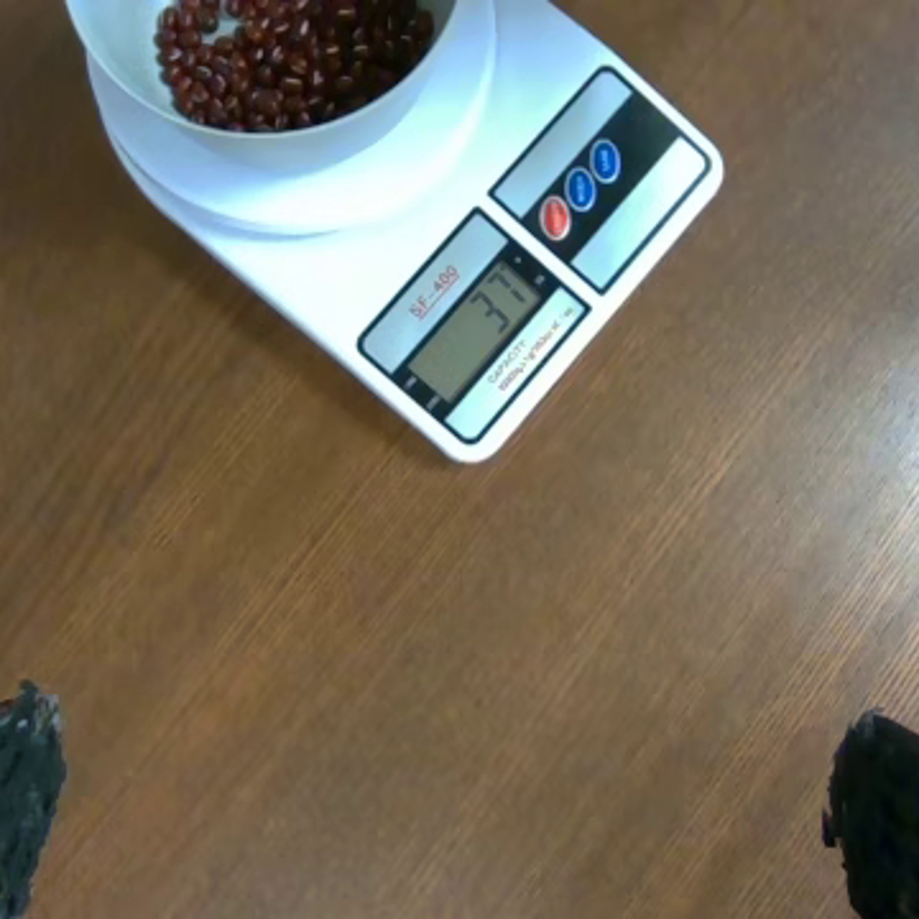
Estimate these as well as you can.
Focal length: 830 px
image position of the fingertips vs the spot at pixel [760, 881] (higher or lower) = higher
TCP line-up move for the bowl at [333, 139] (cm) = 4 left, 5 up
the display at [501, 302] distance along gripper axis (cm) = 22
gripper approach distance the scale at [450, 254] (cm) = 23
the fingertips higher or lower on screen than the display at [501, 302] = lower
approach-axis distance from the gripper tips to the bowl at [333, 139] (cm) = 19
